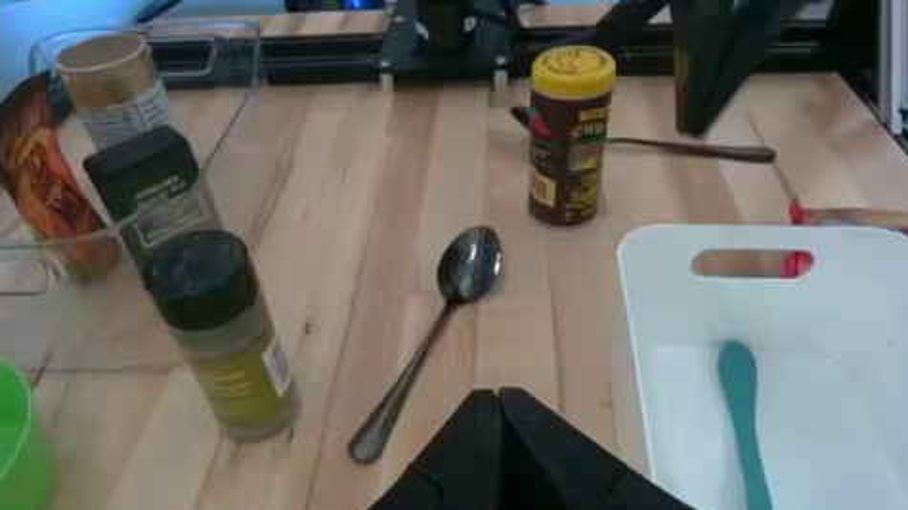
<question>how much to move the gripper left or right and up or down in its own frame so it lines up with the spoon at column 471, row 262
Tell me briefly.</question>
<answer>You'd move 3 millimetres right and 51 millimetres down.</answer>
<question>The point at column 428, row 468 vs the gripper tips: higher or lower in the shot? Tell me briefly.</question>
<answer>The point at column 428, row 468 is lower in the shot.</answer>
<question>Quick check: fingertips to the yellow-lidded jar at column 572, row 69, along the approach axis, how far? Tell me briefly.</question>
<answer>Around 290 millimetres to go.</answer>
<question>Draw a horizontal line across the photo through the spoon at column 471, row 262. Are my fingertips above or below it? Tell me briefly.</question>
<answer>In the photo, the fingertips are below the spoon at column 471, row 262.</answer>
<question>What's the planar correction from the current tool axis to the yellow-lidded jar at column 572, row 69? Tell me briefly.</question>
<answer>It's 62 millimetres right and 61 millimetres up.</answer>
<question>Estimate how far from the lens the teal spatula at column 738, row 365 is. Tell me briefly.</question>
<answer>Approximately 326 millimetres.</answer>
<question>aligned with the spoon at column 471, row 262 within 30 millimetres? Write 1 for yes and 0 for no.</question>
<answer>0</answer>
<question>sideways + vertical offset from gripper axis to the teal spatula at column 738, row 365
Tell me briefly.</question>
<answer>Shift 143 millimetres right and 87 millimetres down.</answer>
